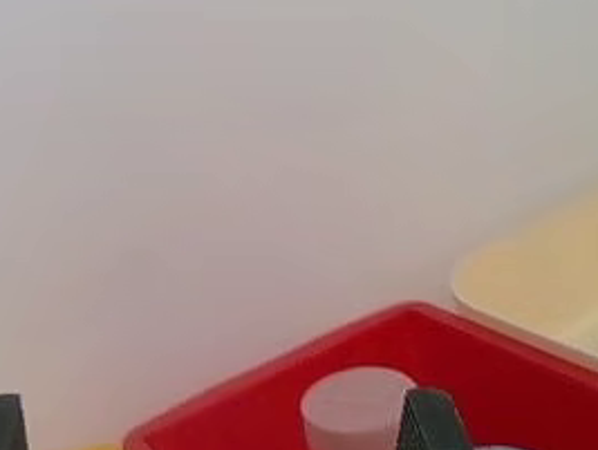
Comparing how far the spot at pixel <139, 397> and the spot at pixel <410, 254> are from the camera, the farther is the spot at pixel <410, 254>.
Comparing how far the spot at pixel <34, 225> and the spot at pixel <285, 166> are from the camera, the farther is the spot at pixel <285, 166>.
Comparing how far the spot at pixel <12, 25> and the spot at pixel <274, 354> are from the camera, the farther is the spot at pixel <274, 354>.
